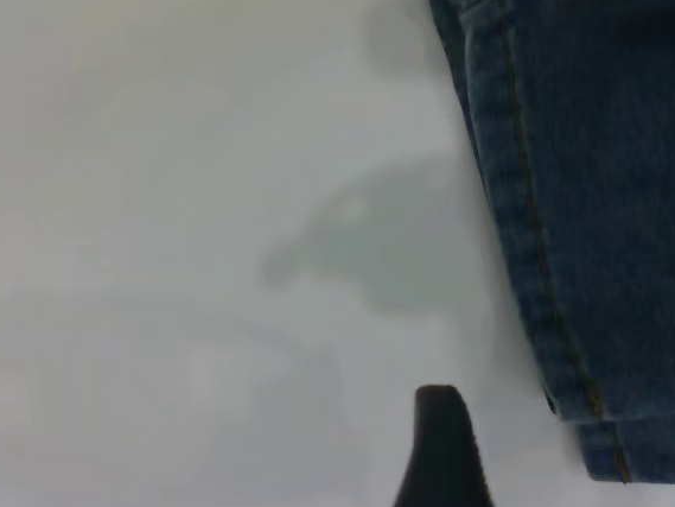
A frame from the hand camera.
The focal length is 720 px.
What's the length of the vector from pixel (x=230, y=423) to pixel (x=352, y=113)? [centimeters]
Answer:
14 cm
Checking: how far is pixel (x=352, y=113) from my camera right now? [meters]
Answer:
0.29 m
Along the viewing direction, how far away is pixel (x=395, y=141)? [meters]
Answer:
0.29 m
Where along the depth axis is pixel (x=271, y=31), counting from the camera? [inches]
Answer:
11 in
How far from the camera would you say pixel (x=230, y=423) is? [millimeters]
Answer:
310 mm
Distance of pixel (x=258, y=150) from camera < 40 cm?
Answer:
yes
